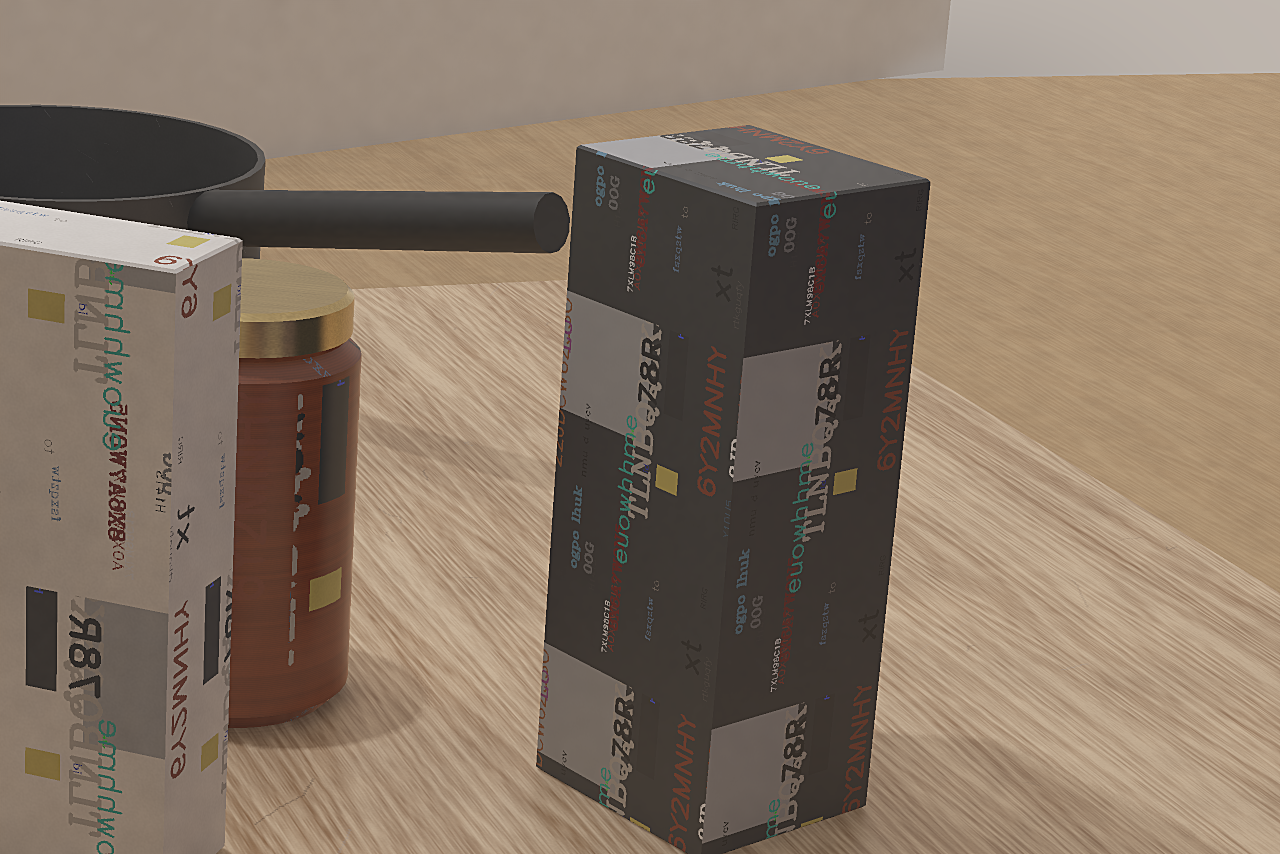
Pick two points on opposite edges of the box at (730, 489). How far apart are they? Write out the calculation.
Actual size ≈ 9.9 cm
Edge pixels: (555, 478), (896, 501)
Size in the image = √((896 − 555)² + (501 − 478)²) = 342 px
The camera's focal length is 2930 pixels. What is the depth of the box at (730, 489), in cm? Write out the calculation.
Depth = focal length × actual size ÷ size in the image = 2930 × 9.9 ÷ 342 = 84.8 cm
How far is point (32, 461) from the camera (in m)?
0.756
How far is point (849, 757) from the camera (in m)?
0.859
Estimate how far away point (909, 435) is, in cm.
121.8
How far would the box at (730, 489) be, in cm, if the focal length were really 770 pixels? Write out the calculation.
Depth = focal length × actual size ÷ size in the image = 770 × 9.9 ÷ 342 = 22.3 cm
